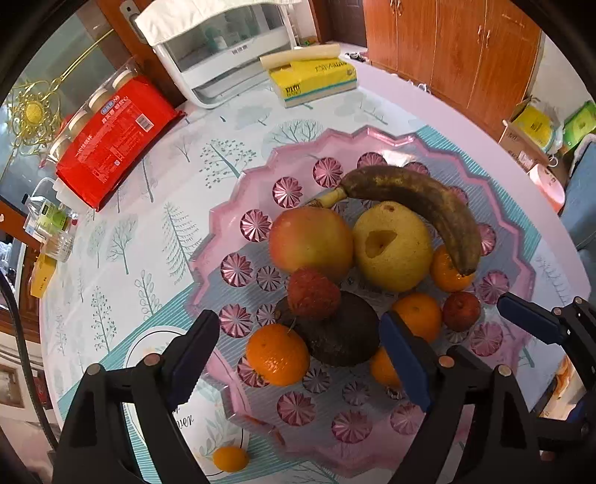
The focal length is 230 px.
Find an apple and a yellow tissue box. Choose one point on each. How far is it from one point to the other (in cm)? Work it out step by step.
Apple: at (311, 240), depth ~ 14.8 cm
Yellow tissue box: at (315, 80), depth ~ 28.5 cm
Offset in the image plane ~ 26.3 cm
Depth offset = 28.5 - 14.8 = 13.7 cm
Total distance = sqrt(offset in the image plane**2 + depth offset**2) = sqrt(26.3**2 + 13.7**2) = 29.7 cm
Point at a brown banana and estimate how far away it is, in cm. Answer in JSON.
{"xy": [417, 197], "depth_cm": 15.5}
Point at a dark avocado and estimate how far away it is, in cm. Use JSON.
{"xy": [339, 335], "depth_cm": 14.1}
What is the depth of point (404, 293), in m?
0.181
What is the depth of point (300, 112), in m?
0.314
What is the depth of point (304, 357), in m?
0.133
